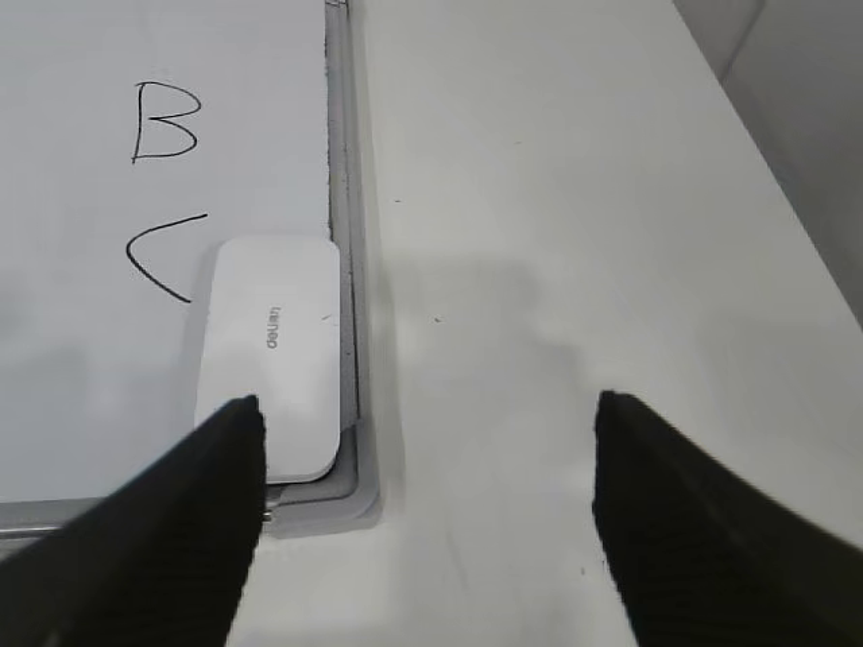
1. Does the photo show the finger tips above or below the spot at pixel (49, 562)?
Above.
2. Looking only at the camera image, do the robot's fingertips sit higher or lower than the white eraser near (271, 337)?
Lower.
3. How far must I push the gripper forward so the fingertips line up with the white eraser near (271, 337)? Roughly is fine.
Approx. 17 cm.
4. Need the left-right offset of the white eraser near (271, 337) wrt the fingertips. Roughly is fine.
Left: 7 cm.
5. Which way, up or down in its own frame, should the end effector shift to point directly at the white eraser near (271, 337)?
Down.
